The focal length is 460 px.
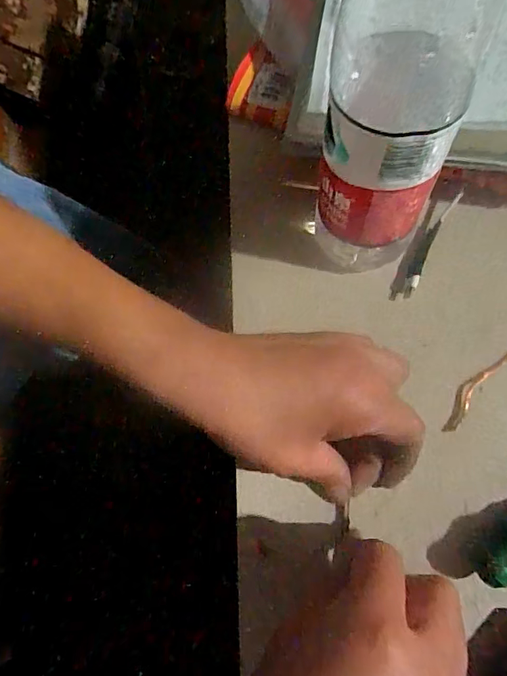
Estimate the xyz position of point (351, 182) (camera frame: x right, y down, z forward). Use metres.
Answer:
(0.049, -0.078, 0.231)

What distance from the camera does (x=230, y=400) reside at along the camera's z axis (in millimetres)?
207

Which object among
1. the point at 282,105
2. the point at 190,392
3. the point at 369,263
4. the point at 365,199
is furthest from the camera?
the point at 282,105

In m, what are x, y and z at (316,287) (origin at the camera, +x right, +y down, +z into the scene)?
(0.045, -0.036, 0.329)

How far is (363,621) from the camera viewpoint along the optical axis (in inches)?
6.70

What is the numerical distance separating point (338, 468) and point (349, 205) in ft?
0.468

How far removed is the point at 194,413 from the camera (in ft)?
0.688

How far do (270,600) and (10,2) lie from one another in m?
0.739

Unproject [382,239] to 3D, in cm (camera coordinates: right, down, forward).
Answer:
(7.6, -5.8, 27.1)

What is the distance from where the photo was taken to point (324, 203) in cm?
26.4

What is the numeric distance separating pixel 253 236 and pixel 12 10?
0.529m

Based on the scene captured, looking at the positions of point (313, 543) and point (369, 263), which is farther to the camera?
point (369, 263)

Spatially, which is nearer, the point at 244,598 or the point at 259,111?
the point at 244,598

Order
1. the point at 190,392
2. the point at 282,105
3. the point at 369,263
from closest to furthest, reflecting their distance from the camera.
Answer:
the point at 190,392 < the point at 369,263 < the point at 282,105

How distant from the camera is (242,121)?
36.0cm

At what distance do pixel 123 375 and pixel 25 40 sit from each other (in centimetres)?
64.1

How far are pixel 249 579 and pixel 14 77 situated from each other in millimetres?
705

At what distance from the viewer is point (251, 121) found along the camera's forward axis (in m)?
0.359

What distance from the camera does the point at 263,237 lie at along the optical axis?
33.3cm

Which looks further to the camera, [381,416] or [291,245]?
[291,245]

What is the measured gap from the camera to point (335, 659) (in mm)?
166

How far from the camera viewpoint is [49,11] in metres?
0.626
